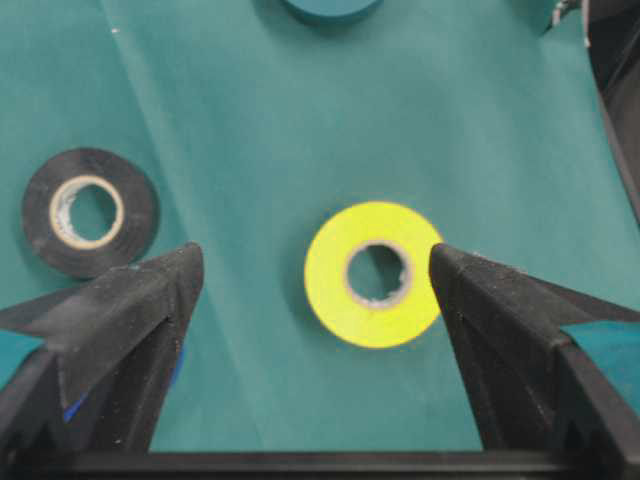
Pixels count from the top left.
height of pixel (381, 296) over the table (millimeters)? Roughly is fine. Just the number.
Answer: 0
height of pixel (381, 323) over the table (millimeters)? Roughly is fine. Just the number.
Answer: 18
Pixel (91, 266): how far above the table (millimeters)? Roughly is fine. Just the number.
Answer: 19
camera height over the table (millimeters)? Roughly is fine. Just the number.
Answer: 349
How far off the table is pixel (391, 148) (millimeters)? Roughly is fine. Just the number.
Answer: 0
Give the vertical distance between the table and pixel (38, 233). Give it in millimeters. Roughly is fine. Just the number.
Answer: 18
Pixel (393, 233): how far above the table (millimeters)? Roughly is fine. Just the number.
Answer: 18
